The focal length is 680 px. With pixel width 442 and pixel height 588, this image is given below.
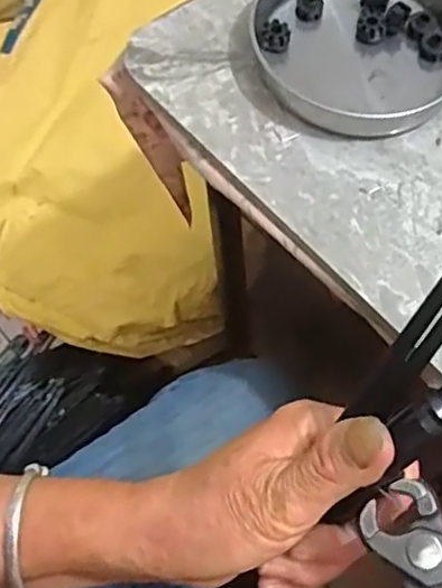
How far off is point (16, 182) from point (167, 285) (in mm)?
249

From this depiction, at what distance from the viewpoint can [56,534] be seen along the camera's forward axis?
281mm

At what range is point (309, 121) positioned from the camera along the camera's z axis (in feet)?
1.442

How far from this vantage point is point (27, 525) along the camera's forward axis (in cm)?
28.5

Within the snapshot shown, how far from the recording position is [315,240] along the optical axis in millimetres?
398

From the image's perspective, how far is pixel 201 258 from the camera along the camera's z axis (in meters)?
0.885

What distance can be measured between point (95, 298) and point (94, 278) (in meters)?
0.029

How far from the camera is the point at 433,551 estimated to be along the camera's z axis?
0.222 m

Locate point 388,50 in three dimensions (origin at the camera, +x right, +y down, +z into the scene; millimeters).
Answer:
(121, -172, 481)

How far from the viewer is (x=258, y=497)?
9.94 inches

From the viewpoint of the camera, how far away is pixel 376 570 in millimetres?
980

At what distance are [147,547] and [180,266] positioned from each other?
2.095 ft

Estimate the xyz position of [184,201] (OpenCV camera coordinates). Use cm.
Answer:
(-2.9, -8.4, 64.5)

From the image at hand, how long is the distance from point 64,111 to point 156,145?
461 mm

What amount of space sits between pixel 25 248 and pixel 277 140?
0.613 m

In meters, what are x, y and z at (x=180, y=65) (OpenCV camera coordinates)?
(-0.023, -0.148, 0.465)

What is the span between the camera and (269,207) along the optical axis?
16.23 inches
